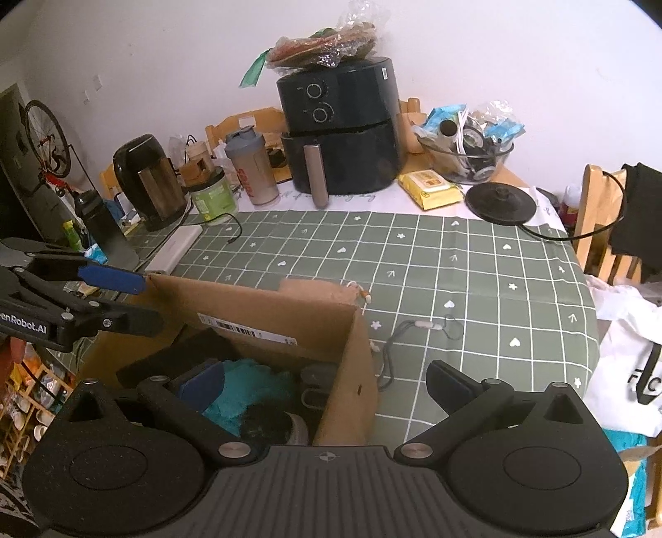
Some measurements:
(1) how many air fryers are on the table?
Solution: there is one air fryer.
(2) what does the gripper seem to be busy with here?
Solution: it seems to be packing things into or taking them out of an open box on the table.
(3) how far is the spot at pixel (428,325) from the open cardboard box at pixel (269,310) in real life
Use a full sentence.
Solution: As the crow flies, the open cardboard box at pixel (269,310) to the spot at pixel (428,325) is 22.7 cm.
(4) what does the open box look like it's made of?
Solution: it looks like it's made of brown cardboard.
